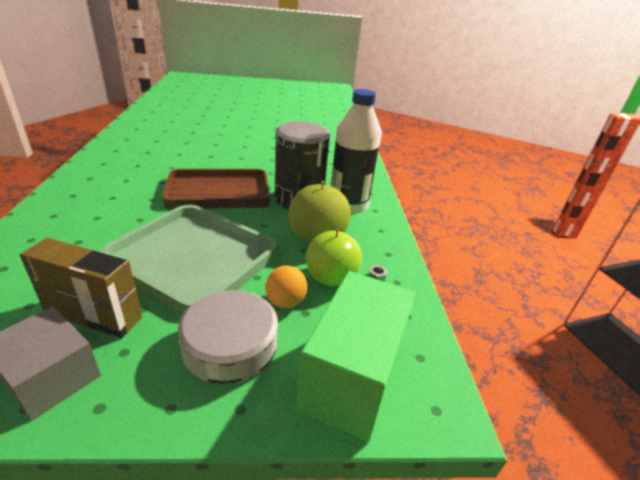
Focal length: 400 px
(1) The bottle @ 357,151 is less than 400 mm from camera, true? Yes or no?
Solution: No
(2) Guess how far the can @ 299,159 is from the lens.
Solution: ~524 mm
(3) In terms of distance to the camera, which is greater: the tray @ 217,186 or the box @ 84,285?
Solution: The tray
(4) I want the one farther from the camera, pixel 365,127 or pixel 347,417.
Solution: Pixel 365,127
(5) Quick one: depth of pixel 271,17?
Solution: ~1101 mm
(6) Say the depth of pixel 116,229.
Solution: ~503 mm
(7) What is the distance between the camera and pixel 483,447?
Solution: ~310 mm
